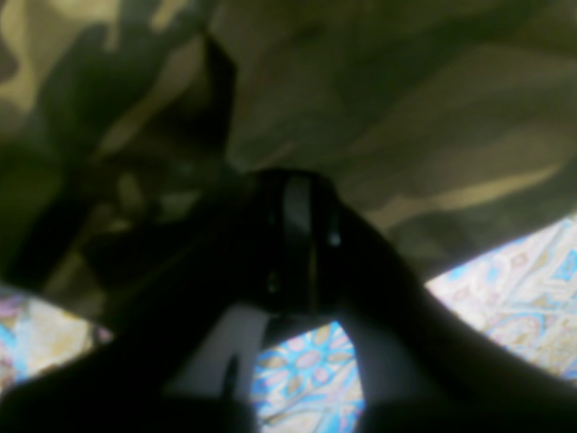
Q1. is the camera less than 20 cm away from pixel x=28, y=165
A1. yes

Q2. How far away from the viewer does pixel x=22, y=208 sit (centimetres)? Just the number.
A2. 10.4

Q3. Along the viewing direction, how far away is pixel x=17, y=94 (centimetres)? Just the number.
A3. 8.7

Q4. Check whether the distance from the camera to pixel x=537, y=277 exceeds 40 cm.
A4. no

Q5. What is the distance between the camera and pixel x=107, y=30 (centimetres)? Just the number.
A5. 8.6

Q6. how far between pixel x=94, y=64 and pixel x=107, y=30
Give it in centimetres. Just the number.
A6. 0.9

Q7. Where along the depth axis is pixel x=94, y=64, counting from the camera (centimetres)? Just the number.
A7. 8.9

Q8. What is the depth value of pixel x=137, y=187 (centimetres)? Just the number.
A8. 10.9

